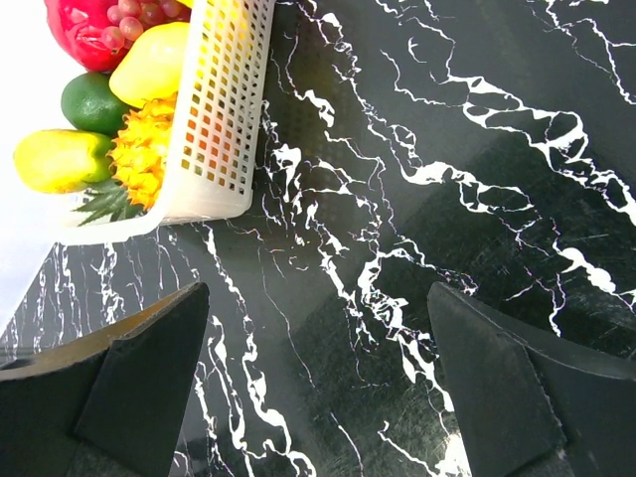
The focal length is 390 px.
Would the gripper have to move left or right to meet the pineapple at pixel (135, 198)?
Left.
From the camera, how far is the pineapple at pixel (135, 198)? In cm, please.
Approx. 34.4 cm.
